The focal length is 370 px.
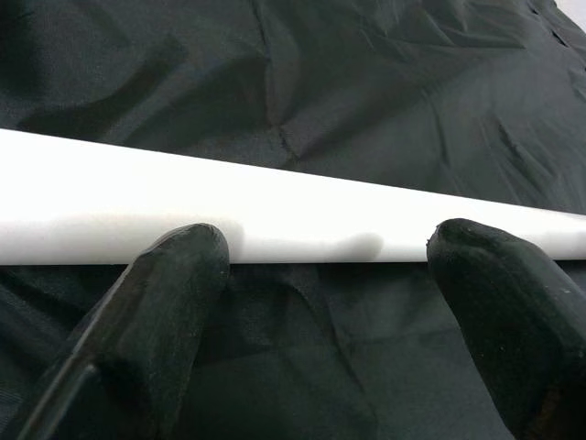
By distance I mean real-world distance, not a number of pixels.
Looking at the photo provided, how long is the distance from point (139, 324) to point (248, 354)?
0.235 feet

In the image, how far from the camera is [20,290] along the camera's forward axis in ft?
0.34

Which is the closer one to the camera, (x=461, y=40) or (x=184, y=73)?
(x=184, y=73)

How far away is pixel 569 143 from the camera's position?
0.31 metres

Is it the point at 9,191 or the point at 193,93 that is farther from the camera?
the point at 193,93

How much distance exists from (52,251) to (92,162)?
0.03m

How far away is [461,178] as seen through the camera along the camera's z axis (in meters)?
0.22

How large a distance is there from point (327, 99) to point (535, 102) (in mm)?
232

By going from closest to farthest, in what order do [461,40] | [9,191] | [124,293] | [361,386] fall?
[124,293], [9,191], [361,386], [461,40]

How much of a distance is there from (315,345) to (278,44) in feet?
0.47

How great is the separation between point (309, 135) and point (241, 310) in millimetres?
84

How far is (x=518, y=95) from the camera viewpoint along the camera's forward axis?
0.987 feet

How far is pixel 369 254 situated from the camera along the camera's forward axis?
0.13 metres

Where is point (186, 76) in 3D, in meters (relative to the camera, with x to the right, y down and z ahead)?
(-0.044, -0.057, 0.148)

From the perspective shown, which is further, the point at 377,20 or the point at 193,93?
the point at 377,20

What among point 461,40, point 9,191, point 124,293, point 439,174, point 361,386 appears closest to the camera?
point 124,293

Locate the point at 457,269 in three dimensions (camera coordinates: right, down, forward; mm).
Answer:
(37, 11, 84)

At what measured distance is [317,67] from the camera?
191 mm

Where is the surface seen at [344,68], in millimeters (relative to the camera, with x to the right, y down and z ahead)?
(27, -83, 203)

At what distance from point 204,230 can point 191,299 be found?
2.1 centimetres

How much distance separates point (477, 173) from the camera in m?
0.23

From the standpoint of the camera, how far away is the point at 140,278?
0.213 feet

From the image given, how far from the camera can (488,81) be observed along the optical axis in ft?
0.93
